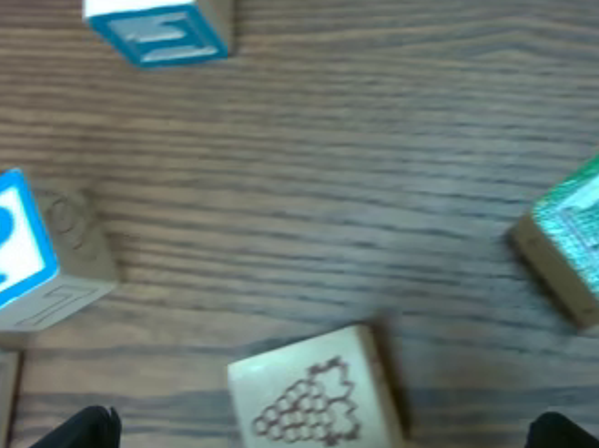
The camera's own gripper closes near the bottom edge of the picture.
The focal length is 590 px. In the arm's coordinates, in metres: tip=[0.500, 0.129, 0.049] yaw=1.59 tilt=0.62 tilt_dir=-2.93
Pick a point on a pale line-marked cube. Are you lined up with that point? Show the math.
Pale line-marked cube: pixel (310, 388)
Where the gripper would land if lowered vertically: (354, 421)
Error right in the image ≈ -0.009 m
Error up in the image ≈ 0.006 m
Image right, in the arm's axes = (cos(yaw), sin(yaw)) = (cos(1.59), sin(1.59)) = (-0.019, 1.000)
Image up, in the arm's axes = (-sin(yaw), cos(yaw)) = (-1.000, -0.019)
Move = error right * image right + error up * image up = -0.009 * (-0.019, 1.000) + 0.006 * (-1.000, -0.019) = (-0.006, -0.009) m
New position = tip + move = (0.500, 0.129) + (-0.006, -0.009) = (0.494, 0.120) m
Length of the move = sqrt((-0.006)^2 + (-0.009)^2) = 0.011 m
Lined up (within 0.02 m)? 0.011 < 0.02, so yes
